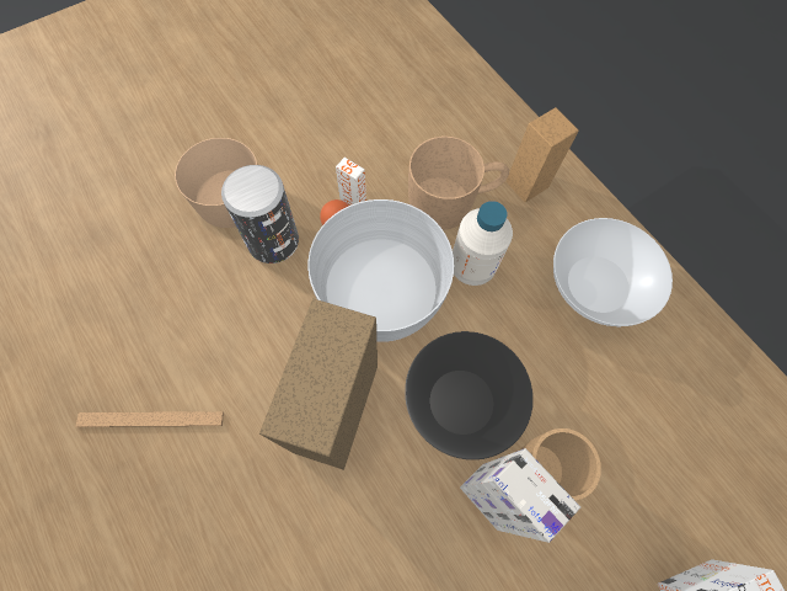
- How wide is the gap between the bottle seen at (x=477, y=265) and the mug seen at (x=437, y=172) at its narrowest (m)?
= 0.02
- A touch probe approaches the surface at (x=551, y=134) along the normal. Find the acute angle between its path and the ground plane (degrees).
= 89
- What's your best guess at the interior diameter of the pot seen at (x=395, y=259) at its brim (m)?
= 0.16
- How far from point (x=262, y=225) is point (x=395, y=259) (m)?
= 0.18
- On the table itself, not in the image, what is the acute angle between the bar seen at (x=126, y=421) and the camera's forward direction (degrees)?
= 86
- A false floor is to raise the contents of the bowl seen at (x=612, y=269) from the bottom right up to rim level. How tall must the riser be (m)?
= 0.04
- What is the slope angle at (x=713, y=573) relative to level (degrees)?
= 90
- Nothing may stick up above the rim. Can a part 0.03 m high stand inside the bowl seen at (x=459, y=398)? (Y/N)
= Y
